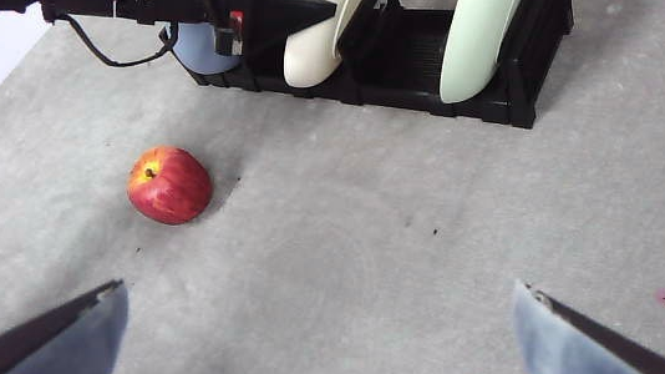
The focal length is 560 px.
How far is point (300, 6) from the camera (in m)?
0.420
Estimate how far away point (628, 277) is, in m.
0.364
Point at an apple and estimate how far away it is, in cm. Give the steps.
Position in the image: (169, 188)
Edge pixels: (139, 158), (197, 215)
Apparent size = sqrt((197 - 139)**2 + (215 - 158)**2) = 81 px
Real size ~ 7.5 cm
Depth = focal length * real size / apparent size = 560 * 7.5 / 81 = 51.9 cm
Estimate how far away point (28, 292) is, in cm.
58.5
